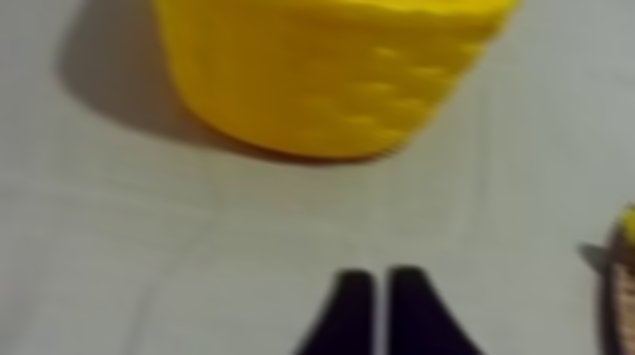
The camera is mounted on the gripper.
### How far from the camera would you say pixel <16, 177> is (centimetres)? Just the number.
36

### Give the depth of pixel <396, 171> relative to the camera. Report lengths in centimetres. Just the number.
43

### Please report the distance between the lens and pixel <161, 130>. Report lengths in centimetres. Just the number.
41

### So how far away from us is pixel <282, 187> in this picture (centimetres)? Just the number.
40

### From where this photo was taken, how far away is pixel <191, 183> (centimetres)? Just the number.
39

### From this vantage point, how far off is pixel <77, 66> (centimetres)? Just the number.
44

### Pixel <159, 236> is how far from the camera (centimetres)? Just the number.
36

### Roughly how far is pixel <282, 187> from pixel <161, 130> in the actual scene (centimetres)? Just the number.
8

